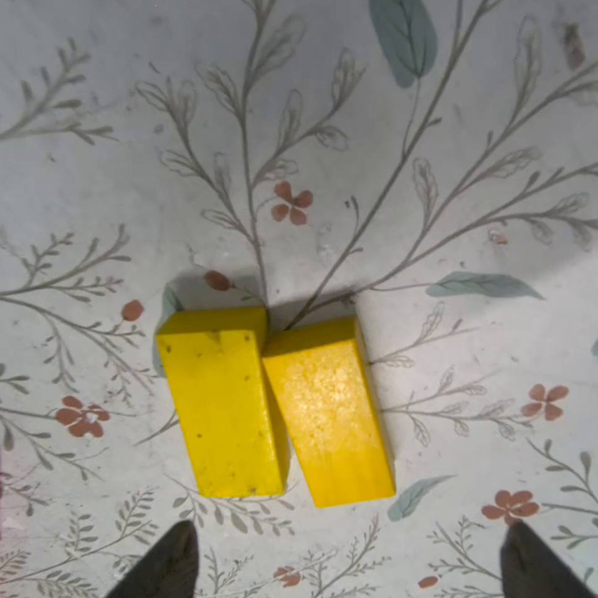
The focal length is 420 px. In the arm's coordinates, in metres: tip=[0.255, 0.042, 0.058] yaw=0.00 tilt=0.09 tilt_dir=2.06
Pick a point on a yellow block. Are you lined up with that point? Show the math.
Yellow block: at (316, 364)
Spot straight below the gripper: (362, 425)
Error right in the picture: about -0.014 m
Error up in the picture: about 0.020 m
Picture right, in the arm's axes = (cos(yaw), sin(yaw)) = (cos(0.00), sin(0.00)) = (1.000, 0.000)
Picture up, in the arm's axes = (-sin(yaw), cos(yaw)) = (0.000, 1.000)
Move = error right * picture right + error up * picture up = -0.014 * (1.000, 0.000) + 0.020 * (0.000, 1.000) = (-0.014, 0.020) m
Goal = tip + move = (0.255, 0.042) + (-0.014, 0.020) = (0.241, 0.062) m
Length of the move = sqrt((-0.014)^2 + 0.020^2) = 0.024 m
Lined up (within 0.02 m)? 0.024 >= 0.02, so no
